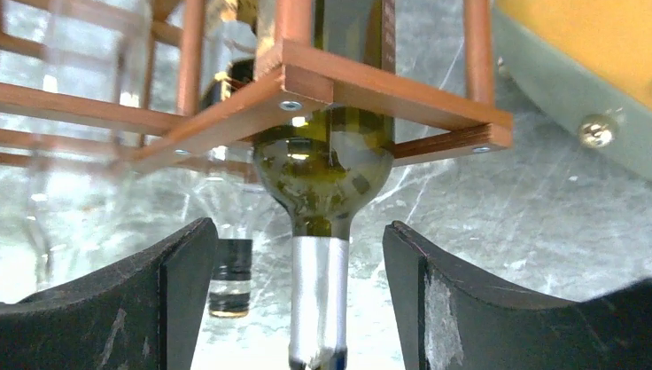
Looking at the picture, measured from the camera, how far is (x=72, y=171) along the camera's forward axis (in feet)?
0.706

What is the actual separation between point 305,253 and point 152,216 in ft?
0.799

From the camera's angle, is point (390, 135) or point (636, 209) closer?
point (390, 135)

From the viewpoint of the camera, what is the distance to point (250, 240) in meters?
0.274

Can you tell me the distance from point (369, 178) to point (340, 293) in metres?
0.057

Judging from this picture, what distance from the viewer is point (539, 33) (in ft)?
0.785

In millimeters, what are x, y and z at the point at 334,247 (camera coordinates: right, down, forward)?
(4, 30, 186)

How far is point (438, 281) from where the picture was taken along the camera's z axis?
0.284 ft

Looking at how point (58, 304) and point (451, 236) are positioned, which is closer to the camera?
point (58, 304)

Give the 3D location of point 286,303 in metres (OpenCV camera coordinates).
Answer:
(-0.035, 0.106, 0.343)

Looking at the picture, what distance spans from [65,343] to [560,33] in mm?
272

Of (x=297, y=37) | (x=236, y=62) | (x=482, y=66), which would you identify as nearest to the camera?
(x=297, y=37)

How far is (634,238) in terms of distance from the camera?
31.0cm

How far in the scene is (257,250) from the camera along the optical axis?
13.85 inches

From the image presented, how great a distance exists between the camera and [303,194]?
18.6 centimetres

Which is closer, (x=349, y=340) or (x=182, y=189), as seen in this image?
(x=349, y=340)

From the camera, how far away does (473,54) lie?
0.613ft

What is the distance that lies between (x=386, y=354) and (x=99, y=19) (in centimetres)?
33.4

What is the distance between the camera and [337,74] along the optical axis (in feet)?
0.417

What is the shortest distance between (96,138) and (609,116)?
1.075ft

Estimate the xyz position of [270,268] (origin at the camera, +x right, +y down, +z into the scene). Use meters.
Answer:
(-0.050, 0.076, 0.348)

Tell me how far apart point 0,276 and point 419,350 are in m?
0.463

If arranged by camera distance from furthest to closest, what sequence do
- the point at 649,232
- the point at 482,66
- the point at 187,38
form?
the point at 649,232 → the point at 187,38 → the point at 482,66
